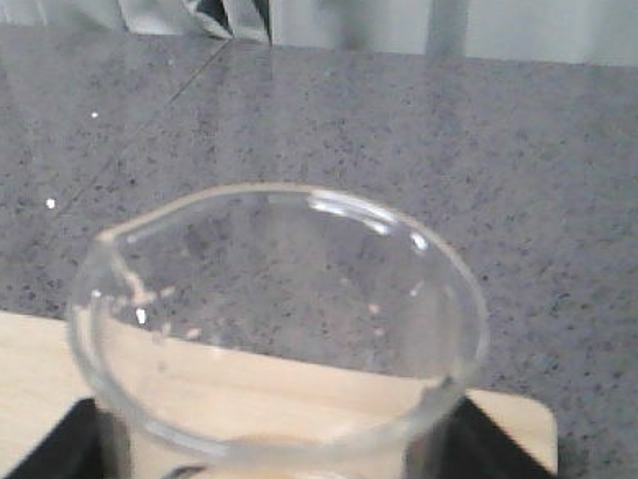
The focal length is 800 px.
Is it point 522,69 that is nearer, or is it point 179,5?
point 522,69

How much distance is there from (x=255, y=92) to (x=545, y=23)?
0.624ft

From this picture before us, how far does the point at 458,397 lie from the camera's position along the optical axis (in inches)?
4.37

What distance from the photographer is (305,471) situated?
3.94 inches

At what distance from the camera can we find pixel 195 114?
457 millimetres

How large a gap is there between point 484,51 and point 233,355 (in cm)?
43.0

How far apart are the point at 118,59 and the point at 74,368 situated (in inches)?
12.69

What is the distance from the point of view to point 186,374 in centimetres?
15.0

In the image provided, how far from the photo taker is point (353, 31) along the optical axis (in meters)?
0.544

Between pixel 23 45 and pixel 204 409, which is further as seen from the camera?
pixel 23 45

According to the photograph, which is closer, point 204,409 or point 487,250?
point 204,409

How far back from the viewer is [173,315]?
0.442 ft

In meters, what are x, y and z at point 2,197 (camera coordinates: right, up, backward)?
(-0.152, 0.020, -0.379)

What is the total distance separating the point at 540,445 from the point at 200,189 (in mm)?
212

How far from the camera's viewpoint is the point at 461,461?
3.73 inches

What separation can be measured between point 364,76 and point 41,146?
0.655 feet

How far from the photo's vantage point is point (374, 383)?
0.156m

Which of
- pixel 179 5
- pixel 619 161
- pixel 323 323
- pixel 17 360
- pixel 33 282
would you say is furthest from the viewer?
pixel 179 5

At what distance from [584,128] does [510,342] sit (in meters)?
0.185

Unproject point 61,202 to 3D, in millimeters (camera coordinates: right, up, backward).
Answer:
(-122, 17, -374)

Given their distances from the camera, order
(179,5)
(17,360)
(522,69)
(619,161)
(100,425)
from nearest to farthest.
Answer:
1. (100,425)
2. (17,360)
3. (619,161)
4. (522,69)
5. (179,5)

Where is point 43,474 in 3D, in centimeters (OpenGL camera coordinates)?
(-3.1, -2.7, -9.1)

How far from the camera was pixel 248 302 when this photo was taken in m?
0.138
